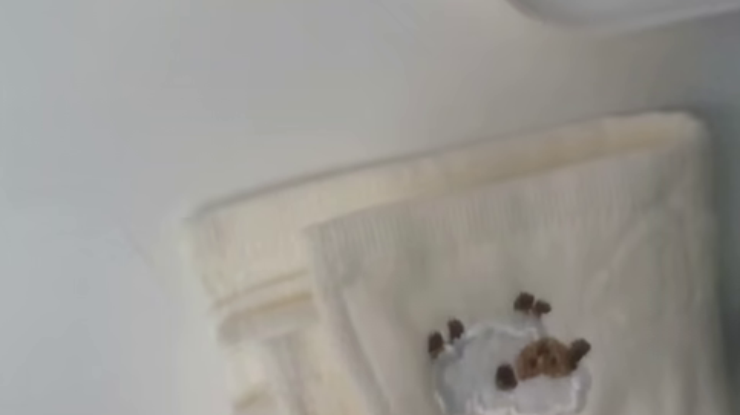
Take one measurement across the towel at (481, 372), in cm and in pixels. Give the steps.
Real size ≈ 13.4 cm
Edge pixels: (233, 390), (718, 355)
Apparent size = sqrt((718 - 233)^2 + (390 - 355)^2) = 486 px
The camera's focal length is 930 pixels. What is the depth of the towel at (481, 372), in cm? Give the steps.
Distance = focal length * real size / apparent size = 930 * 13.4 / 486 = 25.6 cm
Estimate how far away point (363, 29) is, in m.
0.222
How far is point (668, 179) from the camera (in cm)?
24.3
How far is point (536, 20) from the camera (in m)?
0.230
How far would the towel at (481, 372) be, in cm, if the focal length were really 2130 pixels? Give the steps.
Distance = focal length * real size / apparent size = 2130 * 13.4 / 486 = 58.7 cm
